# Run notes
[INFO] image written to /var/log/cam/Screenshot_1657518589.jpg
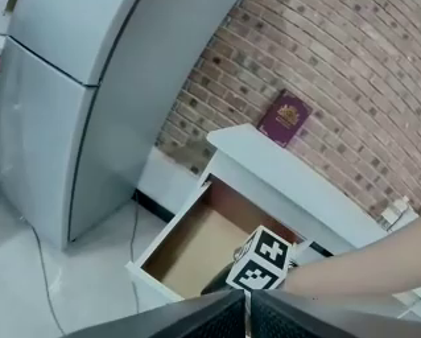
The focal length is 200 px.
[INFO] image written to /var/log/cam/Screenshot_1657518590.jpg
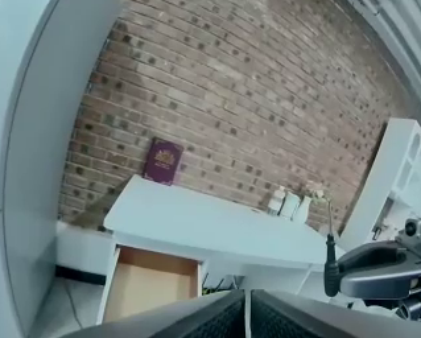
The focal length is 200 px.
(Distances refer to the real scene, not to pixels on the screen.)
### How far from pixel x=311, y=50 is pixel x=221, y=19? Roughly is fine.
65 centimeters

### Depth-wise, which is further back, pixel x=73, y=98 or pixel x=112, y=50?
pixel x=112, y=50

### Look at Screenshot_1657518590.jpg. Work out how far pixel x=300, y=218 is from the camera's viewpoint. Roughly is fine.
128 centimeters

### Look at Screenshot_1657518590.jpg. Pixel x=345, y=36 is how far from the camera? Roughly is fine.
121 centimeters

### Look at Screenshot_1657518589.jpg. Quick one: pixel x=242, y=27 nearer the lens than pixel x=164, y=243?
no

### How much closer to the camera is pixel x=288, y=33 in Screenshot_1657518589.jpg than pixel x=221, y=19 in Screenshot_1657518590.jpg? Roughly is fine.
23 centimeters

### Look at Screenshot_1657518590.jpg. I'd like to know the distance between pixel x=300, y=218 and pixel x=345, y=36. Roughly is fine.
146 centimeters

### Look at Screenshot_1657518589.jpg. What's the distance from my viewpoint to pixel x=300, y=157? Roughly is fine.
92 centimeters

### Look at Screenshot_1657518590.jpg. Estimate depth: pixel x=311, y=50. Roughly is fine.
118 centimeters

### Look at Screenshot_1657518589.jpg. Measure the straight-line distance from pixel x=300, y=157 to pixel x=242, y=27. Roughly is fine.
68 centimeters

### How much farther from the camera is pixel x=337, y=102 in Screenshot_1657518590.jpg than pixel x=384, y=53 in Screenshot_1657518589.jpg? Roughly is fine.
64 centimeters

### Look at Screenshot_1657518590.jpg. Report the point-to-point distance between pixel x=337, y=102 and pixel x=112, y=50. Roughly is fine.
149 centimeters

